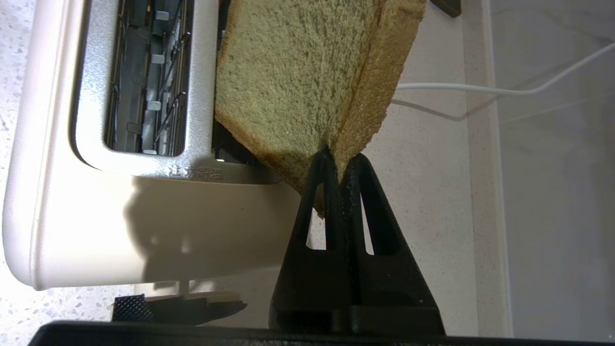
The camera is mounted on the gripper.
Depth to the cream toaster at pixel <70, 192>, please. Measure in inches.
About 4.4 in.
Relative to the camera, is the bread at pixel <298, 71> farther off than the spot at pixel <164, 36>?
No.
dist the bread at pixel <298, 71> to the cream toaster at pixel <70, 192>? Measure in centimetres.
About 9.4 cm.
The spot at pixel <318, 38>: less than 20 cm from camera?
Yes.
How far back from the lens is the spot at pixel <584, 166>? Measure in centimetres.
About 42.6 cm.
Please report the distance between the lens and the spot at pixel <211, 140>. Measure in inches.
About 5.8 in.
